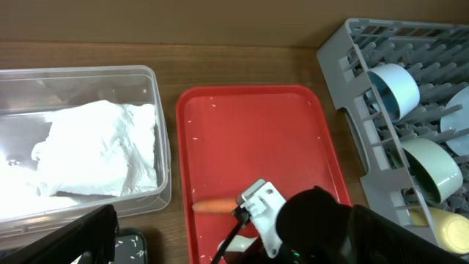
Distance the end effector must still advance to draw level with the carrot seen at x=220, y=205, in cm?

21.7 cm

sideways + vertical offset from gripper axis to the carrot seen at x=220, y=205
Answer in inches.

left by 0.9 in, down by 7.8 in

